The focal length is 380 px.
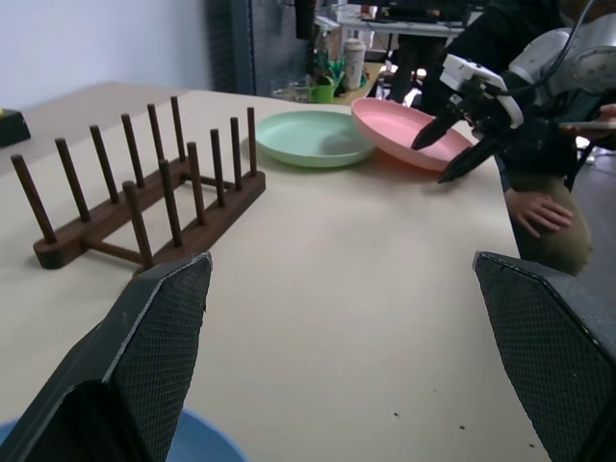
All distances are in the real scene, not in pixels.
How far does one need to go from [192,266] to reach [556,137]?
994mm

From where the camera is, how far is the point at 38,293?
296 mm

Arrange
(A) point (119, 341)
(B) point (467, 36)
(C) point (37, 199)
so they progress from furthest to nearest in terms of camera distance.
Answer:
(B) point (467, 36), (C) point (37, 199), (A) point (119, 341)

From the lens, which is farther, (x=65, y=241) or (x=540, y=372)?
(x=65, y=241)

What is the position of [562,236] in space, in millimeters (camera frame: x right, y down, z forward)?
(577, 7, 851)

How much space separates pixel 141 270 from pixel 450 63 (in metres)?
0.395

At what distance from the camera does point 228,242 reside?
36.1 cm

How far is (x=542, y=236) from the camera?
864mm

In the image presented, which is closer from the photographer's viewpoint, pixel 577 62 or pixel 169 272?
pixel 169 272

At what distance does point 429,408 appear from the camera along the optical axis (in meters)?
0.224

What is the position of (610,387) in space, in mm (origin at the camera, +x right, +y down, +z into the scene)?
(46, 24, 57)

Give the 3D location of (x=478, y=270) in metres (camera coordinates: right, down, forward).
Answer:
(0.045, 0.010, 0.101)

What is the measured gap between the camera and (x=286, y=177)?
47.6 cm

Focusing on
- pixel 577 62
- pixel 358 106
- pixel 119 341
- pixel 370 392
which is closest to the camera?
pixel 119 341

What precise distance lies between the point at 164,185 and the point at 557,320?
0.922 feet

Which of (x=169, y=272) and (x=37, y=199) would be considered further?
(x=37, y=199)

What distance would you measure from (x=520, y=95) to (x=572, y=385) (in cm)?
43.9

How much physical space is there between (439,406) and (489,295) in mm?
162

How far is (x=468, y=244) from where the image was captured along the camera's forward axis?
37.1cm

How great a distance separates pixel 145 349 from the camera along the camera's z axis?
0.065 m

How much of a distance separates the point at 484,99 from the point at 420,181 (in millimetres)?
118

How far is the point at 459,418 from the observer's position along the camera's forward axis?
0.220m

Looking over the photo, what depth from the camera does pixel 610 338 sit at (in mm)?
60
